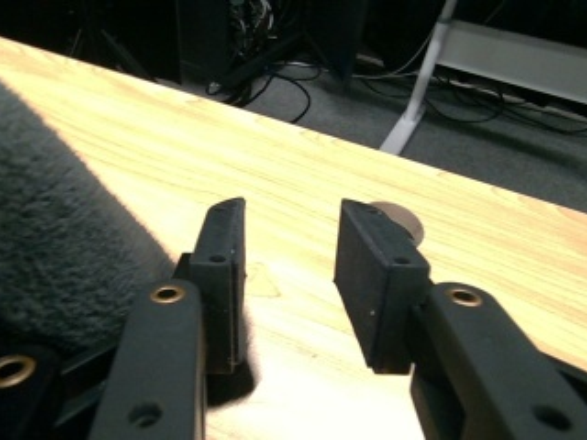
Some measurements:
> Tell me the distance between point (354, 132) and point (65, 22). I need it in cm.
~115.1cm
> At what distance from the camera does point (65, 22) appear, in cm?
~139.9cm
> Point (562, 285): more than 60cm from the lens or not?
No
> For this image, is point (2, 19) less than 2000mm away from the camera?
Yes
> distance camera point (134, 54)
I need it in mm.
~1448mm
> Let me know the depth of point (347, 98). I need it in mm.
~1695mm
